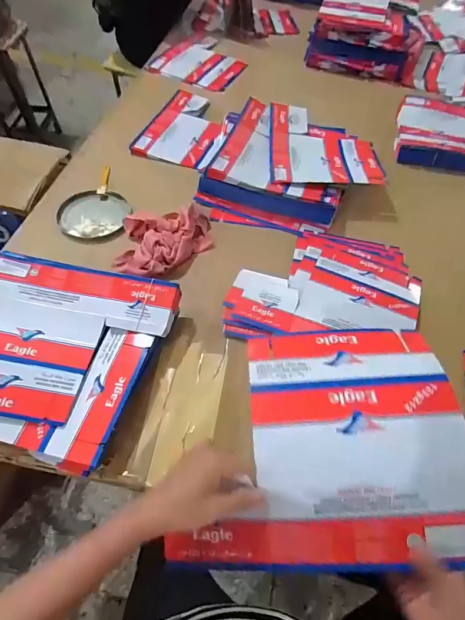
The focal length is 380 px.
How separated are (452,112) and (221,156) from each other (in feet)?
2.479

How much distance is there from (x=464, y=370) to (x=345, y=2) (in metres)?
1.340

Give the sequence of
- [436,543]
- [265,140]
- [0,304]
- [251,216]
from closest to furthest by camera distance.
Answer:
[436,543] → [0,304] → [251,216] → [265,140]

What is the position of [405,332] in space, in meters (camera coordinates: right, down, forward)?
(0.237, 0.031, 0.500)

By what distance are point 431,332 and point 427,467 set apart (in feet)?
1.348

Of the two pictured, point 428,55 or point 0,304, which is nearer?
point 0,304

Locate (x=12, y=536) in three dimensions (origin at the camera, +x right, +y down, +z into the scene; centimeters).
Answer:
(-67.1, 69.4, 115.0)

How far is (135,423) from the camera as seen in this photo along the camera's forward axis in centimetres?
64.9

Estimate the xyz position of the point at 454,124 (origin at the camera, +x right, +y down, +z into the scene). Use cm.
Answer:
(67.2, -55.8, 112.9)

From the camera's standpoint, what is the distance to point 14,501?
3.853 feet

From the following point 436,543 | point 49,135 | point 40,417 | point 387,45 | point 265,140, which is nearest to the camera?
point 436,543

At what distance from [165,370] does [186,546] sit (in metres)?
0.337

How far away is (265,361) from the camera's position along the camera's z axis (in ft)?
1.560

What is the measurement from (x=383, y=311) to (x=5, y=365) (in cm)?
70.8

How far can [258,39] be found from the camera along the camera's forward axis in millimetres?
1431

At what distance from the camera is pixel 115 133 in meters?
1.086

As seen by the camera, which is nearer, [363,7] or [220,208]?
[220,208]

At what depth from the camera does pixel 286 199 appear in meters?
0.901

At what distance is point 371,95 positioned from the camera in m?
1.234

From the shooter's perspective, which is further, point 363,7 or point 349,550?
point 363,7

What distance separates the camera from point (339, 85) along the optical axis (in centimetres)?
127.6

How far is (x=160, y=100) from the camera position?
1188 millimetres

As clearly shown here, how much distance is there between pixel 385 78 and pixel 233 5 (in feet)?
2.043
